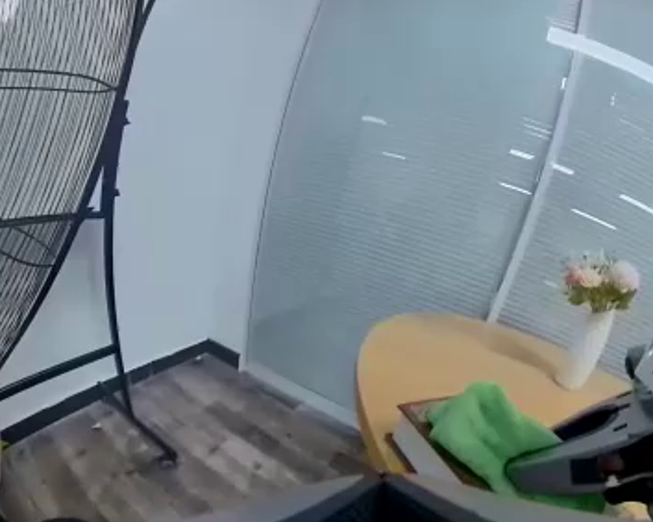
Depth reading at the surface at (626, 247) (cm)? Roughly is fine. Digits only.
66

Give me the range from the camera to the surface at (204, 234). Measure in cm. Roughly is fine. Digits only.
148

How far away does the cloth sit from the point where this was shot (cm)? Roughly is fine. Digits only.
17

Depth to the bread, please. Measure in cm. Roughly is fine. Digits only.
Can't see any bread

